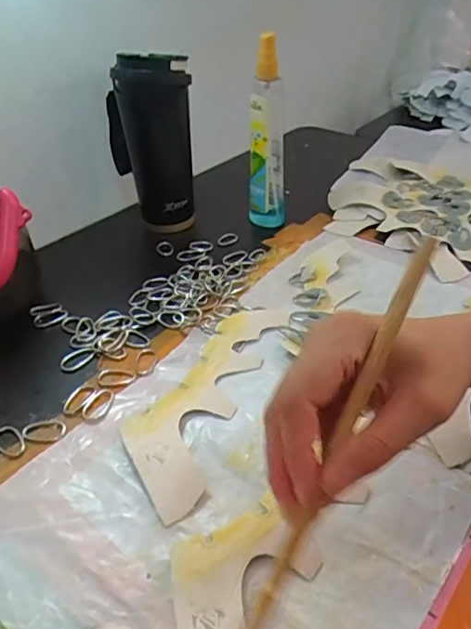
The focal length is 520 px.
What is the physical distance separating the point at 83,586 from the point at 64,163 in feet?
1.628

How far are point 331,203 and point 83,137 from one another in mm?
327

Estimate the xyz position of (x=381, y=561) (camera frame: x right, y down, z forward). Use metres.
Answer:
(0.089, 0.150, 0.317)

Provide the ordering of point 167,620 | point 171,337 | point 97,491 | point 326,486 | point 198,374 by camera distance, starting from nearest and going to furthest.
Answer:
point 326,486
point 167,620
point 97,491
point 198,374
point 171,337

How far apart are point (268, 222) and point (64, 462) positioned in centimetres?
40.5

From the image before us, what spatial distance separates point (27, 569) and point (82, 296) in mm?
343

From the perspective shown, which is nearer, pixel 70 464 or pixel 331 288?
pixel 70 464

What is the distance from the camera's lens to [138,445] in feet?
1.251

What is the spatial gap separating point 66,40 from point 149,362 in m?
0.380

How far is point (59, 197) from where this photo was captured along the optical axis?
65.1cm

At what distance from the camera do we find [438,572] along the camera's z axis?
311 millimetres

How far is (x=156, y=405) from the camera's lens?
16.52 inches

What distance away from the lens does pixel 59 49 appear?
0.586 metres

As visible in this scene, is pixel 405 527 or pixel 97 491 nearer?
pixel 405 527

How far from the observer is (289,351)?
0.457m

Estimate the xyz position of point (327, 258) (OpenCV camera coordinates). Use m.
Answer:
(0.100, -0.061, 0.570)

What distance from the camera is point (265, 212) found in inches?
26.27

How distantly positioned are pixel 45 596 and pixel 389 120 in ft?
3.163

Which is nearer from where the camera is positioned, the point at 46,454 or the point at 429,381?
the point at 429,381

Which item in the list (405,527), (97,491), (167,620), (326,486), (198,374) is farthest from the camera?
(198,374)

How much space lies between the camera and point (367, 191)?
0.677 meters

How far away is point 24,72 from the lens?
58.8 cm

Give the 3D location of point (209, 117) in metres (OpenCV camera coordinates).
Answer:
(-0.034, -0.258, 0.686)
